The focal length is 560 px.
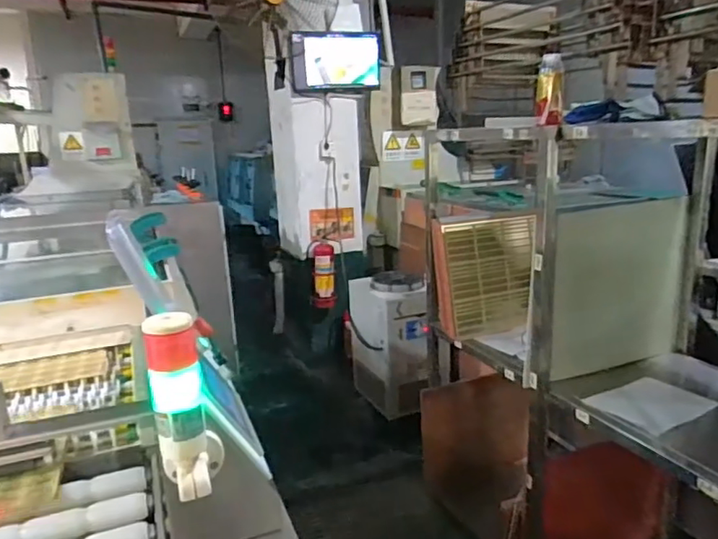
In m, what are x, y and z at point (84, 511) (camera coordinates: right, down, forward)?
(-0.438, 0.387, 0.892)

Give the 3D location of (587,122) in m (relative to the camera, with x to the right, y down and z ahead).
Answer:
(0.549, -0.352, 1.333)

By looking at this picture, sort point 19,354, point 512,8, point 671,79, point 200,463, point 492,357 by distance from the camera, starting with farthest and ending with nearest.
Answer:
point 492,357 > point 512,8 > point 19,354 > point 671,79 > point 200,463

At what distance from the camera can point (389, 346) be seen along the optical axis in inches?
116.23

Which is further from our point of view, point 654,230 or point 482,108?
point 482,108

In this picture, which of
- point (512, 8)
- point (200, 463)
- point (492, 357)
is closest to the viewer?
point (200, 463)

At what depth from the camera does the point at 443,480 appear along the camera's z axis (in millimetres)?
2348

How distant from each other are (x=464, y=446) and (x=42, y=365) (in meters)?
1.575

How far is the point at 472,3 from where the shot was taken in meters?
1.915

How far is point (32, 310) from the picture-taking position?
1.539m

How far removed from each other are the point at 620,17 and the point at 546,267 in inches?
25.23

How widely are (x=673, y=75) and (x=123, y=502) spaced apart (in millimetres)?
1400

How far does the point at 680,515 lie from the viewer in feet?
6.522

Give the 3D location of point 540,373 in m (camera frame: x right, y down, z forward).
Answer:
(0.521, 0.300, 1.581)

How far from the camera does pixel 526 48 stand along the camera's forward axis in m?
1.762

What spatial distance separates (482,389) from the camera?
2201mm

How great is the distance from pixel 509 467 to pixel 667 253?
1023 millimetres

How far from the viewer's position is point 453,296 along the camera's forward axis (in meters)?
2.002

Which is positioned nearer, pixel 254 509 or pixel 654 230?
pixel 254 509

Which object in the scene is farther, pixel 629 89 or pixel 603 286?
pixel 603 286

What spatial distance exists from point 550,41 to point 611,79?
12.99 inches

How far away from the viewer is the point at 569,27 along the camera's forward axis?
5.081 ft

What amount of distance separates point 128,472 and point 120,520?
119mm
